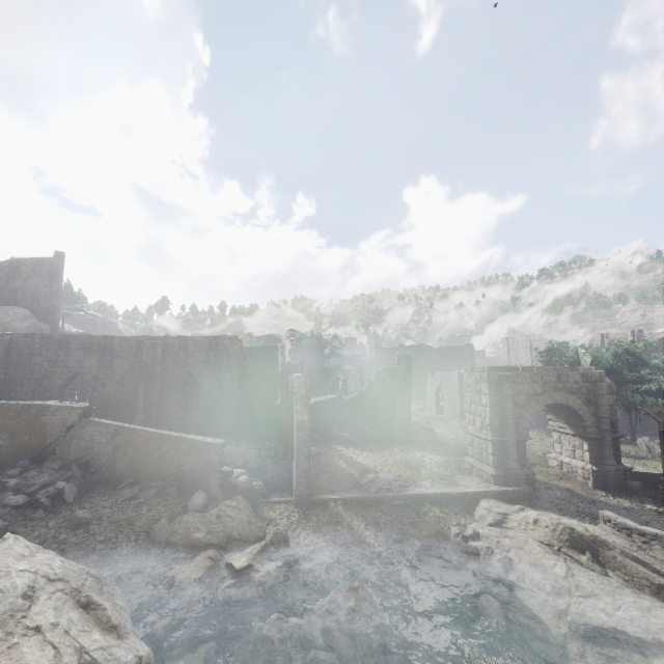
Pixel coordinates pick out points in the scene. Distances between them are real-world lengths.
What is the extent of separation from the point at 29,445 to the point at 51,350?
11.4 m

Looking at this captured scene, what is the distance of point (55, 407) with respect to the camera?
1470 cm

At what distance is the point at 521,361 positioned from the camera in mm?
56500

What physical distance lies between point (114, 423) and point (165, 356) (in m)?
10.2

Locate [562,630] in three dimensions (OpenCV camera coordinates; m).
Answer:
(6.79, 8.77, 9.77)

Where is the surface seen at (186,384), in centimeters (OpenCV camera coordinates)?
(-1465, 527, 3338)

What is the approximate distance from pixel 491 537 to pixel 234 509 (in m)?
10.2

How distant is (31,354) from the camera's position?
22.9 meters

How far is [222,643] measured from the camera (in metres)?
9.16

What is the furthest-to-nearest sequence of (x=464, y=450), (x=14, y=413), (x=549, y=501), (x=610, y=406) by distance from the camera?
(x=464, y=450), (x=610, y=406), (x=549, y=501), (x=14, y=413)

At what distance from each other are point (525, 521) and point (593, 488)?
667 centimetres

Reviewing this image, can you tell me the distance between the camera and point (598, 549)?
11828 millimetres

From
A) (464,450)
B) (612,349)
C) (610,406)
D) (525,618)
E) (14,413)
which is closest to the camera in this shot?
(525,618)

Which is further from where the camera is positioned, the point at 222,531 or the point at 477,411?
the point at 477,411

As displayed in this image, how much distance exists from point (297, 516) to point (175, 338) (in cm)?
1654

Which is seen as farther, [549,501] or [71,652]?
[549,501]

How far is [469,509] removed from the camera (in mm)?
15258

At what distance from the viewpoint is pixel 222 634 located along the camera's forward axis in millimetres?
9391

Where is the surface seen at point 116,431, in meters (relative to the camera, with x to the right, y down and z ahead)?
(-9.71, 4.47, 14.97)

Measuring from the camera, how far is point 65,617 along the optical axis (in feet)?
22.2

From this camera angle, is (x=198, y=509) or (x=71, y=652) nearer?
(x=71, y=652)

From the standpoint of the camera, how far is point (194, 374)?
81.6 ft

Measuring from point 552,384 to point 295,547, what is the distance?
1557 cm
